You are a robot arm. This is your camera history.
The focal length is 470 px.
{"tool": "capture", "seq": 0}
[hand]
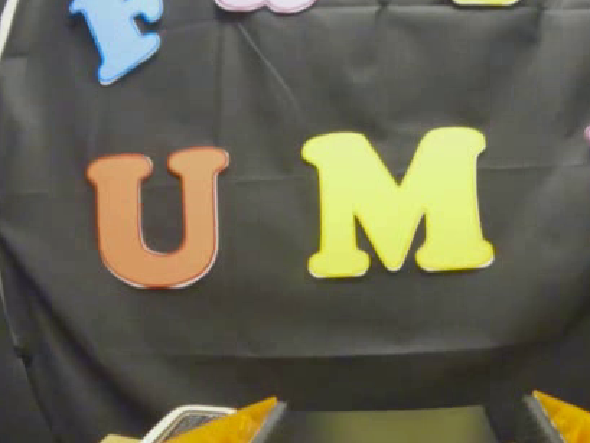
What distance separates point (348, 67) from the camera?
854 mm
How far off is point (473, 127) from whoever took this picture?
821 mm
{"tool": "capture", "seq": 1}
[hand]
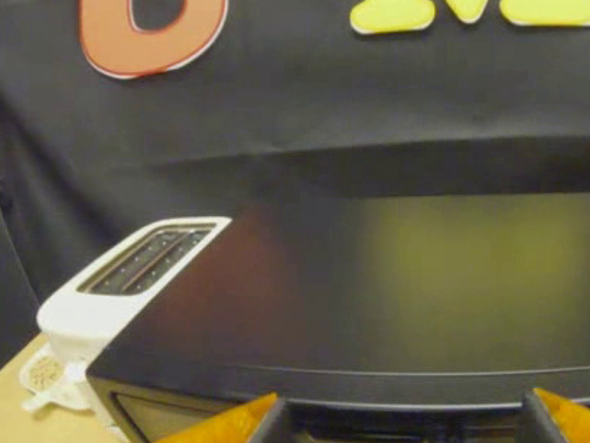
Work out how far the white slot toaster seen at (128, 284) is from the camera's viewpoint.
335 mm
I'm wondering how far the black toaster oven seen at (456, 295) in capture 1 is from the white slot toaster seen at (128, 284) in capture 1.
241 mm
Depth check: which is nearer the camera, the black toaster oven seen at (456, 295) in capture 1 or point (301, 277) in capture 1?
the black toaster oven seen at (456, 295) in capture 1
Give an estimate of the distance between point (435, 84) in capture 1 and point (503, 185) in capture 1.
177 mm
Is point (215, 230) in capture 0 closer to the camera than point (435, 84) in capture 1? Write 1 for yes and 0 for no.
0
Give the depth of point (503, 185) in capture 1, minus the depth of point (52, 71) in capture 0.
-396 mm
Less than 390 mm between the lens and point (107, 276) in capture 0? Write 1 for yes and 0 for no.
0
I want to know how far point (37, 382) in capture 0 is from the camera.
874 mm
